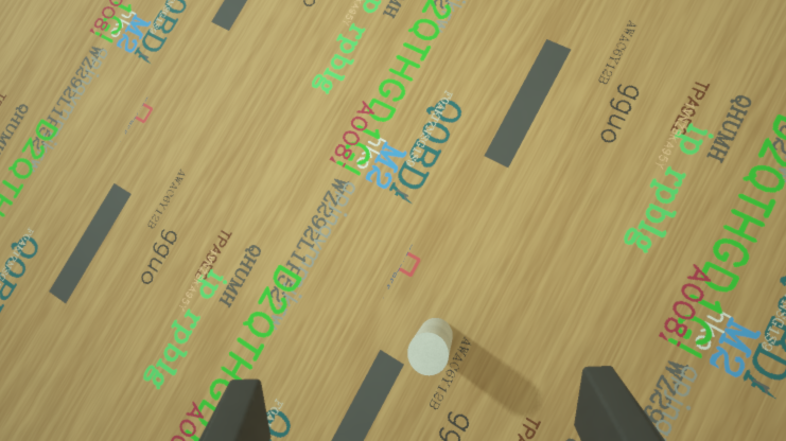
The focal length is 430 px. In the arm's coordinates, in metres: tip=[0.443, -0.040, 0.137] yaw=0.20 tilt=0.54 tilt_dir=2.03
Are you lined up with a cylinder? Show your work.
Cylinder: pixel (431, 347)
Spot straight below the gripper: (440, 346)
Error right in the image ≈ -0.005 m
Error up in the image ≈ -0.001 m
Image right, in the arm's axes = (cos(yaw), sin(yaw)) = (cos(0.20), sin(0.20)) = (0.980, 0.199)
Image up, in the arm's axes = (-sin(yaw), cos(yaw)) = (-0.199, 0.980)
Move = error right × image right + error up × image up = -0.005 × (0.980, 0.199) + (-0.001) × (-0.199, 0.980) = (-0.005, -0.002) m
New position = tip + move = (0.443, -0.040) + (-0.005, -0.002) = (0.438, -0.042) m
Distance to move = √((-0.005)² + (-0.002)²) = 0.005 m
Lined up (within 0.02 m)? 0.005 < 0.02, so yes
